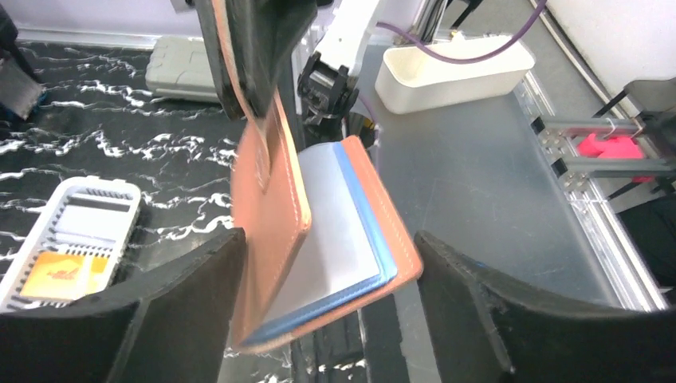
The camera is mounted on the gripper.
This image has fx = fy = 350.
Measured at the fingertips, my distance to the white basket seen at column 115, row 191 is 43.6 centimeters.
